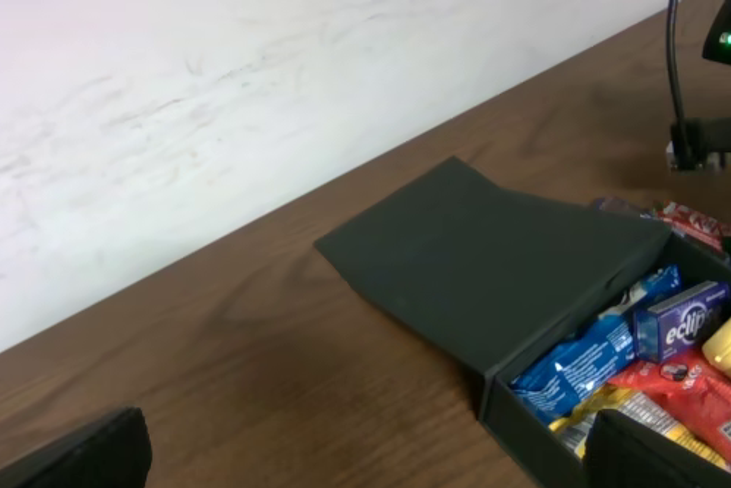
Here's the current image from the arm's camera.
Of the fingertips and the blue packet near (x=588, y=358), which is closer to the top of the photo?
the blue packet near (x=588, y=358)
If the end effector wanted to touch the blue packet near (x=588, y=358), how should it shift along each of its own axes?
right 6.5 in; down 5.6 in; forward 8.3 in
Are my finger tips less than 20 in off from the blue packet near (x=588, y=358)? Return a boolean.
true
